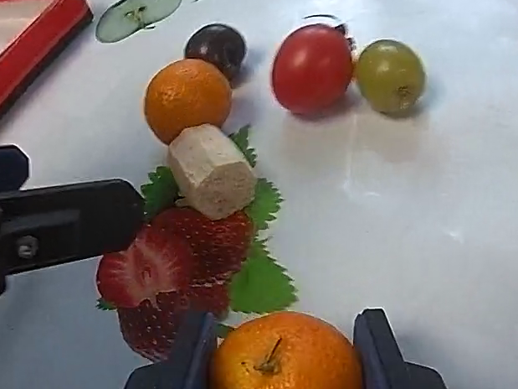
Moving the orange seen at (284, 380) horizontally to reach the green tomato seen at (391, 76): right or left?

Right

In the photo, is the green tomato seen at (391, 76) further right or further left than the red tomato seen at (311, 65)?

Right

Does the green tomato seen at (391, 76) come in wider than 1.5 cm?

Yes

